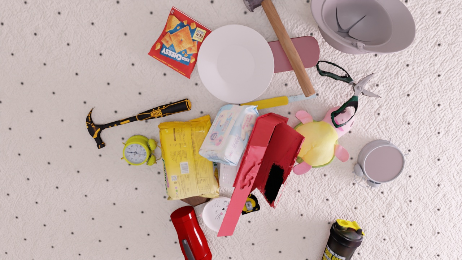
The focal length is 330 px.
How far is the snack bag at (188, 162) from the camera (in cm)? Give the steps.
Endpoints: (183, 121), (193, 197)
Actual span ≈ 21.8 cm
Apparent span = √((193 − 183)² + (197 − 121)²) = 77 px
Distance = focal length × actual span / apparent span = 330 × 21.8 / 77 = 93.4 cm
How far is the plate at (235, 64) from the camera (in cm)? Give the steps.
Endpoints: (235, 24), (235, 103)
Actual span ≈ 21.1 cm
Apparent span = 103 − 24 = 79 px
Distance = focal length × actual span / apparent span = 330 × 21.1 / 79 = 88.1 cm
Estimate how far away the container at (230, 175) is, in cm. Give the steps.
Endpoints: (242, 154), (231, 193)
Actual span ≈ 12.0 cm
Apparent span = √((242 − 231)² + (193 − 154)²) = 41 px
Distance = focal length × actual span / apparent span = 330 × 12.0 / 41 = 96.6 cm
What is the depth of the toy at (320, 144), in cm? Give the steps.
Endpoints: (302, 110), (302, 174)
Actual span ≈ 18.1 cm
Apparent span = 174 − 110 = 64 px
Distance = focal length × actual span / apparent span = 330 × 18.1 / 64 = 93.3 cm
